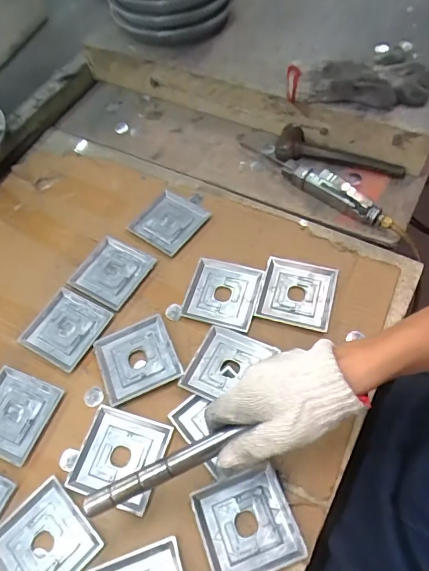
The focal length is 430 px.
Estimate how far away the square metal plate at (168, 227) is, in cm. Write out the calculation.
Edges: (188, 200), (148, 244)
Physical size across the line of sight ≈ 8.7 cm
Size in pixels = sqrt((188 - 148)^2 + (244 - 200)^2) = 59 px
Depth = focal length * physical size / size in pixels = 430 * 8.7 / 59 = 63.4 cm
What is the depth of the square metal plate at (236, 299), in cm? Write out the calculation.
Edges: (188, 287), (256, 305)
Physical size across the line of sight ≈ 9.0 cm
Size in pixels = sqrt((256 - 188)^2 + (305 - 287)^2) = 70 px
Depth = focal length * physical size / size in pixels = 430 * 9.0 / 70 = 55.3 cm
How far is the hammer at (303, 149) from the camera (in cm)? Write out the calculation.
Edges: (274, 150), (405, 170)
Physical size across the line of sight ≈ 20.4 cm
Size in pixels = sqrt((405 - 274)^2 + (170 - 150)^2) = 133 px
Depth = focal length * physical size / size in pixels = 430 * 20.4 / 133 = 66.0 cm
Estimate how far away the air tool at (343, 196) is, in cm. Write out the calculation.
Edges: (285, 164), (392, 224)
Physical size across the line of sight ≈ 17.4 cm
Size in pixels = sqrt((392 - 285)^2 + (224 - 164)^2) = 123 px
Depth = focal length * physical size / size in pixels = 430 * 17.4 / 123 = 60.8 cm
